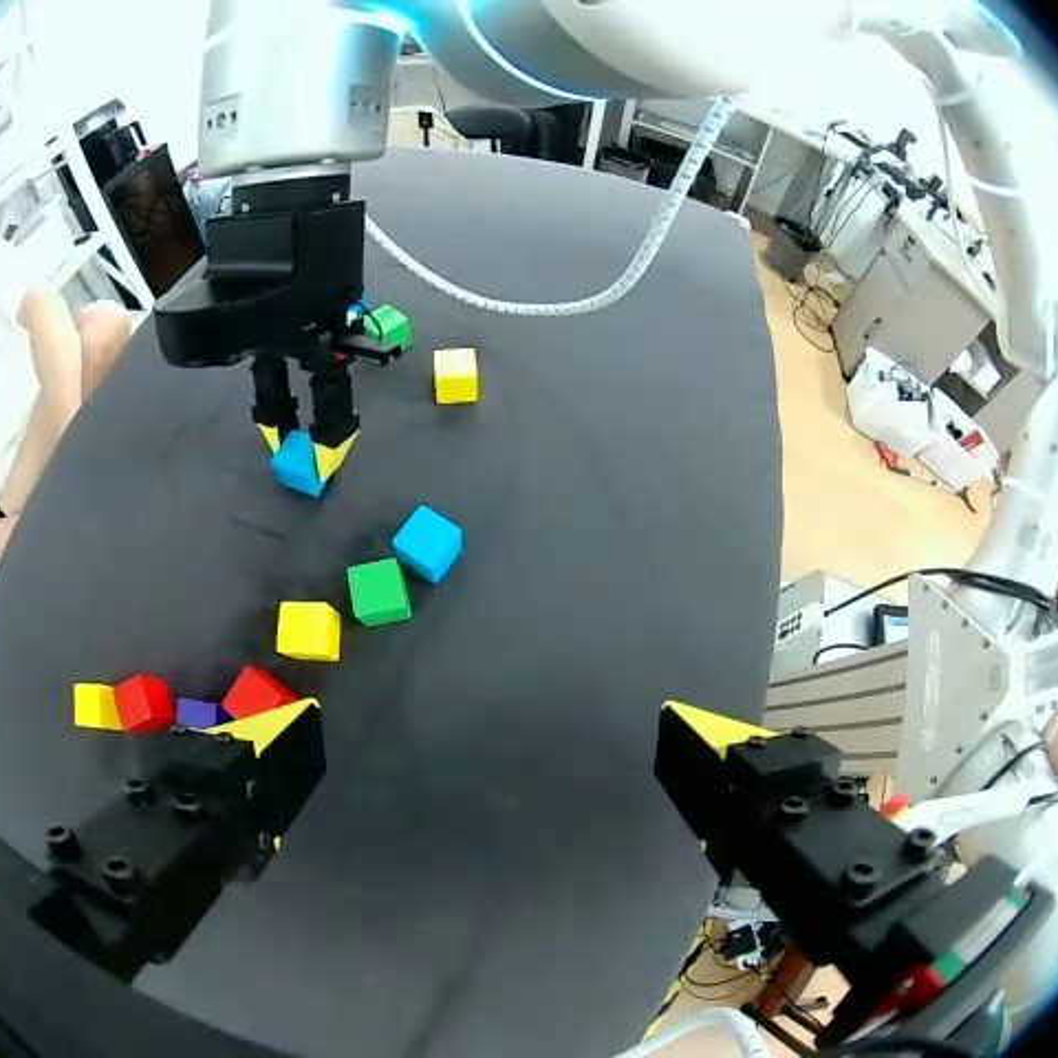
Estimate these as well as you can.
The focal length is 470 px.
**If the red cube at column 146, row 699 rolls and bumps the blue cube at column 430, row 541, does the blue cube at column 430, row 541 get pushed left or right as the camera sees it?
(1) left
(2) right**
2

**Does nudging the yellow cube at column 307, row 627 on its right side, as the camera sees it, move it closer or farther, relative to the red cube at column 146, row 699?
(1) closer
(2) farther**
1

**After spinning the image half a turn, is the yellow cube at column 307, row 627 on the right-hand side?
(1) yes
(2) no**
1

